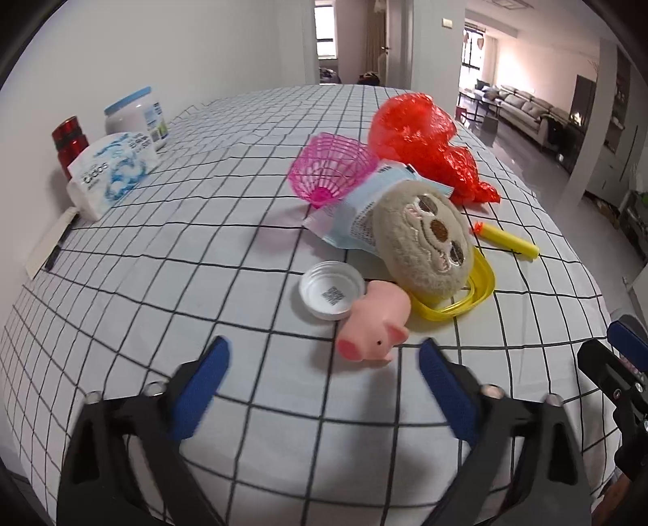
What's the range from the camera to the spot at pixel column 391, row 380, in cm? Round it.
12 cm
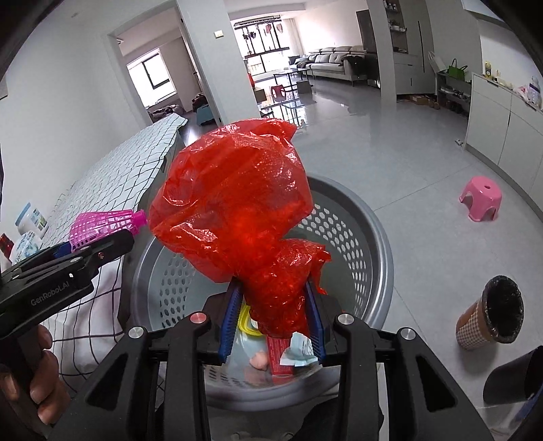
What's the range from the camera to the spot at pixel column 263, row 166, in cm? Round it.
10 cm
